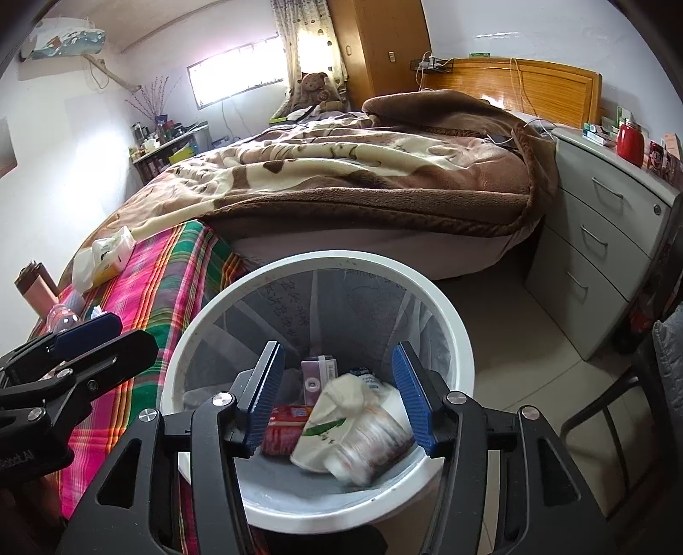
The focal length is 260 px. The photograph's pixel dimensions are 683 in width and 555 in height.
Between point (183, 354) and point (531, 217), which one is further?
point (531, 217)

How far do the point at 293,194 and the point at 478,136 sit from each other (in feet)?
2.028

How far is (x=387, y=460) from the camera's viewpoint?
0.551ft

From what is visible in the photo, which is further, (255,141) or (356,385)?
(255,141)

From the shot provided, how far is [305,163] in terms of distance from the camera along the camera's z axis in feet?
1.994

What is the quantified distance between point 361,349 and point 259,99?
8.863 ft

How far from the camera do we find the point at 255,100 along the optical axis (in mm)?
2054

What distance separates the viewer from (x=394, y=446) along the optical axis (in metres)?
0.174

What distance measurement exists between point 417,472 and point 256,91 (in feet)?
9.402

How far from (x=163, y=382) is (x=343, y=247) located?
39.9 cm

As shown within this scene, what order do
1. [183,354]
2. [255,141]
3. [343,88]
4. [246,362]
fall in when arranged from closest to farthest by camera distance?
[183,354] < [246,362] < [255,141] < [343,88]

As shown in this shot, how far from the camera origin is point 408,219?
0.477m

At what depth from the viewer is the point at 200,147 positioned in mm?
1938

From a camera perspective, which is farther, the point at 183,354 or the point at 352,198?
the point at 352,198

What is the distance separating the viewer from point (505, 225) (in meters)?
0.474

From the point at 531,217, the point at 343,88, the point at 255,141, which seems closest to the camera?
the point at 531,217

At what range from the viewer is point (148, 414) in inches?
2.43

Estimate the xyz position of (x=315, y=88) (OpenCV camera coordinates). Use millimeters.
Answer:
(-181, -1808, 1949)

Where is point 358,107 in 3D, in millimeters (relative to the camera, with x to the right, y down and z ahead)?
(211, -1580, 1981)

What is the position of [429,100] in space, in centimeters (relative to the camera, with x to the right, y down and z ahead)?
(35.6, -69.2, 76.9)

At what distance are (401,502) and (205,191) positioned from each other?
0.896m

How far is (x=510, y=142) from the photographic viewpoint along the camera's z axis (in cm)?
54.4

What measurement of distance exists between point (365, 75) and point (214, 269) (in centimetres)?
193.8
